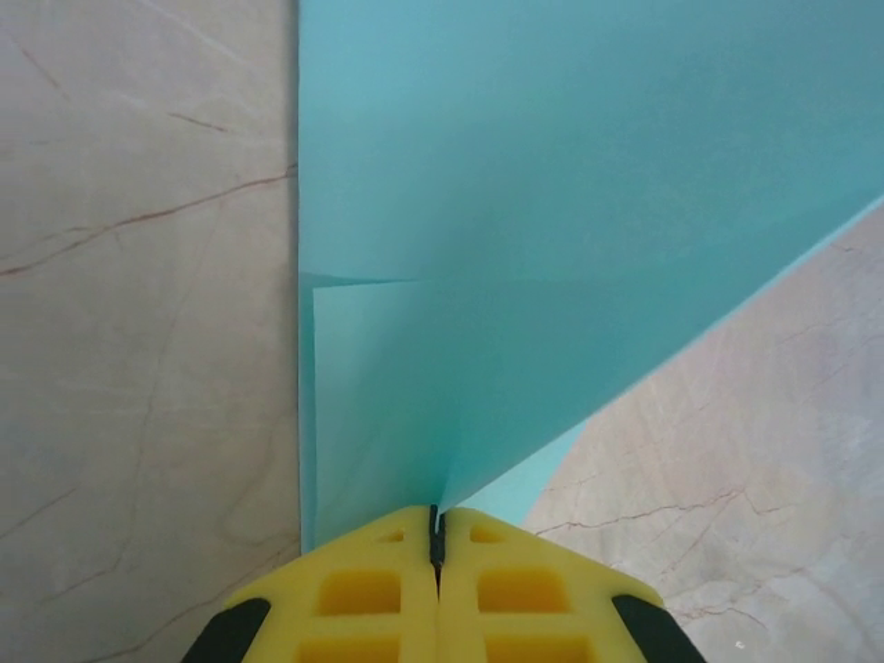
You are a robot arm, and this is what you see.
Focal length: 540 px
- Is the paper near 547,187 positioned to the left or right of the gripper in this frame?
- Right
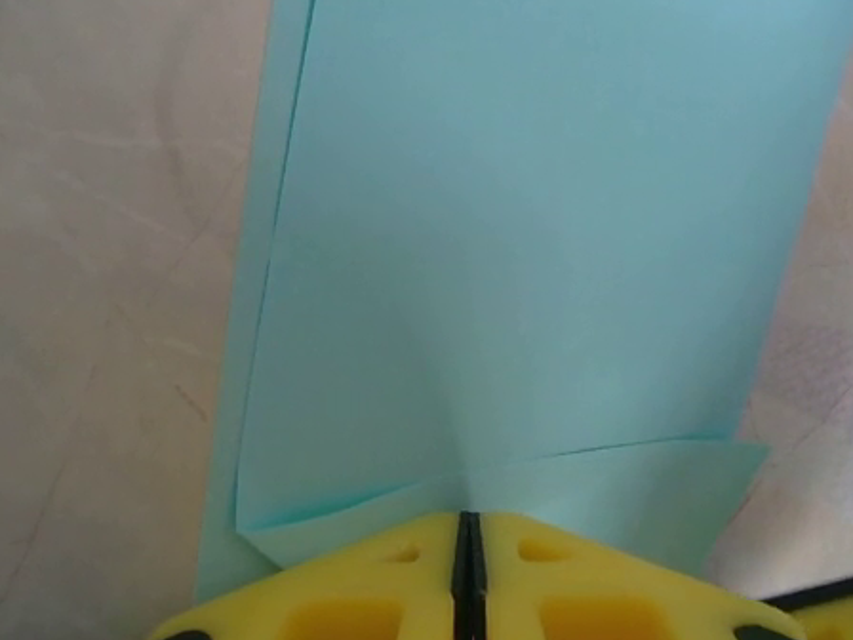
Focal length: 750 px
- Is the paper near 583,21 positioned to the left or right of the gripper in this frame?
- Right
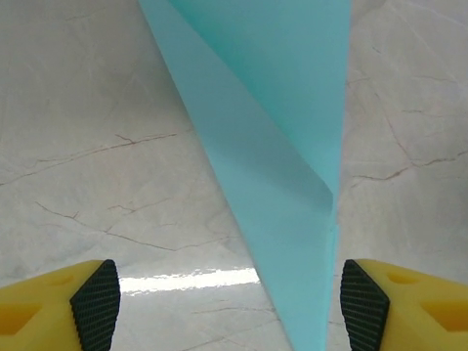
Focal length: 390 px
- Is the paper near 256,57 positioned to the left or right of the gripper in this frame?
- Right
